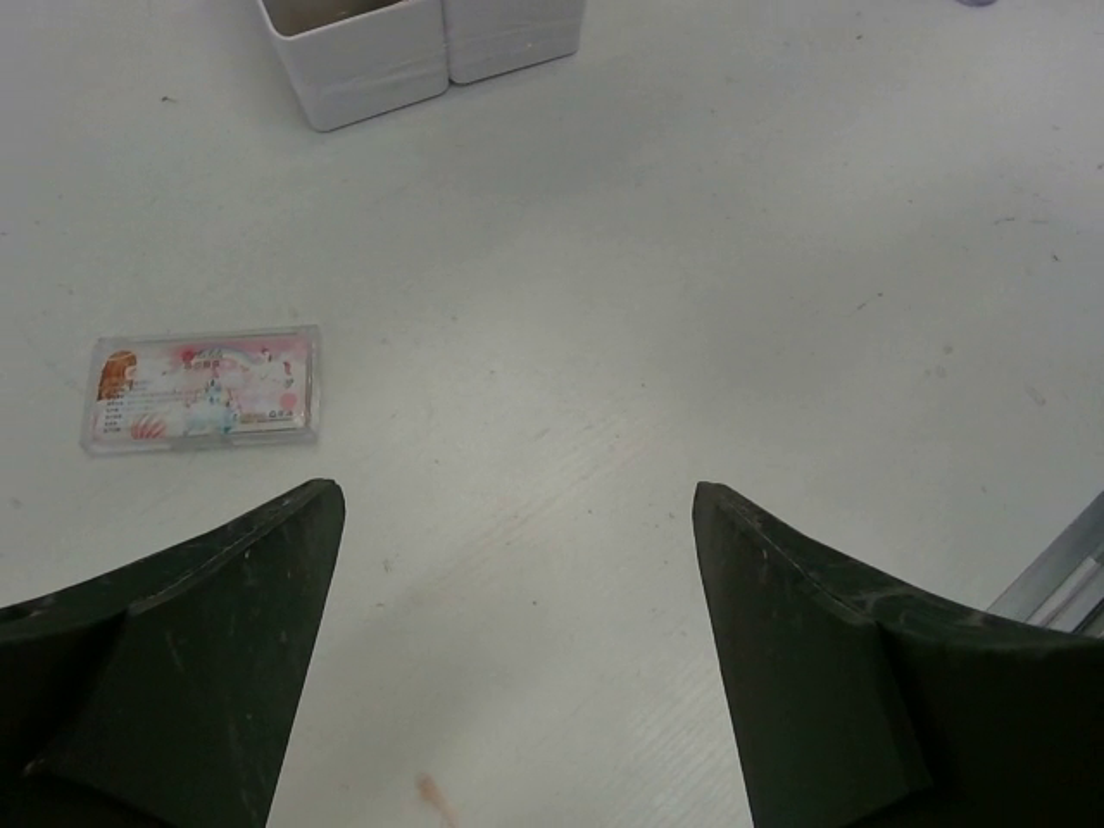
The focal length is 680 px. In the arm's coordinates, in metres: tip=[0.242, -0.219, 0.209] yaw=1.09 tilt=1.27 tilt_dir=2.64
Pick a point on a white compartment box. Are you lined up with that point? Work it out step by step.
White compartment box: pixel (363, 59)
Going straight down, the gripper lands at: (510, 605)
Error right in the picture: about -0.090 m
Error up in the picture: about 0.292 m
Picture right, in the arm's axes = (cos(yaw), sin(yaw)) = (cos(1.09), sin(1.09)) = (0.462, 0.887)
Picture up, in the arm's axes = (-sin(yaw), cos(yaw)) = (-0.887, 0.462)
Move = error right * picture right + error up * picture up = -0.090 * (0.462, 0.887) + 0.292 * (-0.887, 0.462) = (-0.301, 0.055) m
New position = tip + move = (0.242, -0.219) + (-0.301, 0.055) = (-0.059, -0.164) m
Distance to move = sqrt((-0.301)^2 + 0.055^2) = 0.306 m
Lined up (within 0.02 m)? 0.306 >= 0.02, so no
